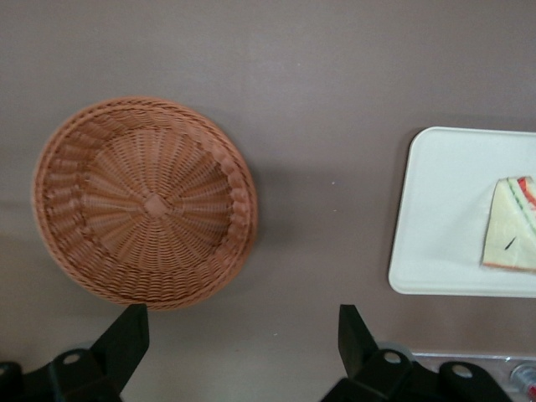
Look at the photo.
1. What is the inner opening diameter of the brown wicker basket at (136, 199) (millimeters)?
274
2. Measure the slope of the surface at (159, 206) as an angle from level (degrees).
3
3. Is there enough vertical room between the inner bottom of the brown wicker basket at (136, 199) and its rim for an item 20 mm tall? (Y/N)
Y
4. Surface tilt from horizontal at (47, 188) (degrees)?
60
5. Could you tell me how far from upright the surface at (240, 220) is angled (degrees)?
29
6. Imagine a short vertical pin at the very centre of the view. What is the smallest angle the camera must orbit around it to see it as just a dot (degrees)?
15
